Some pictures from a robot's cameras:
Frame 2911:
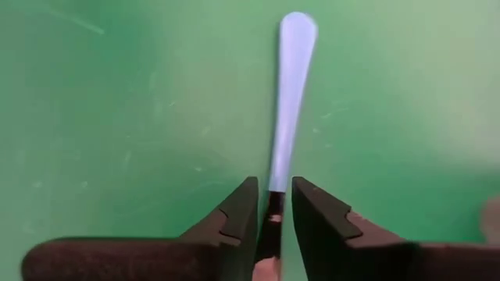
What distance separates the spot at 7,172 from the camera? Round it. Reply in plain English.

Depth: 11 centimetres.

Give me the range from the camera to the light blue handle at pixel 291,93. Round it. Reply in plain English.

It's about 14 centimetres away.

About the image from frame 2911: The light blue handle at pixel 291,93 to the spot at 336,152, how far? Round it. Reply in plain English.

Best guess: 4 centimetres.

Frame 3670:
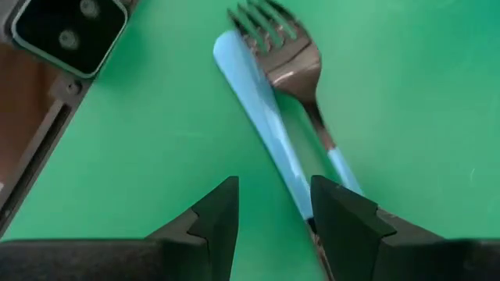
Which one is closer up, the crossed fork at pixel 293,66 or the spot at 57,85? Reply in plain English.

Pretty sure it's the crossed fork at pixel 293,66.

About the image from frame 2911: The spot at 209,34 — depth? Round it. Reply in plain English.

14 centimetres.

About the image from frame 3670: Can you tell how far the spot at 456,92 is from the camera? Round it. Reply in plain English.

I'd estimate 13 centimetres.

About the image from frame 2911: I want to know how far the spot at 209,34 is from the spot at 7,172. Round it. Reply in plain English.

The distance is about 12 centimetres.

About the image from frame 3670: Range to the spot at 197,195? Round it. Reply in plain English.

About 13 centimetres.

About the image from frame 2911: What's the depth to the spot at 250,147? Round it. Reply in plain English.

About 13 centimetres.

